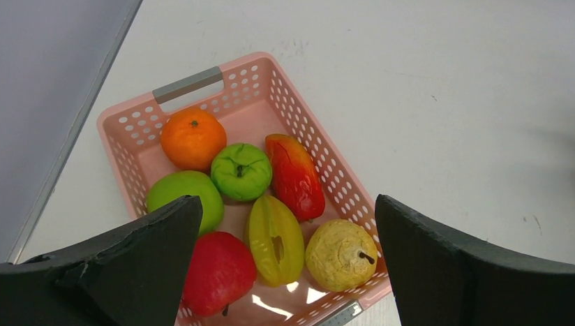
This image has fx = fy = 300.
Judging by eye, the red apple located at column 220, row 270 is 26.9 cm from the camera.
From the lens, the pear located at column 340, row 255 is about 27.4 cm away.
In this image, the depth of the spot at pixel column 154, row 58 is roughly 47.3 cm.
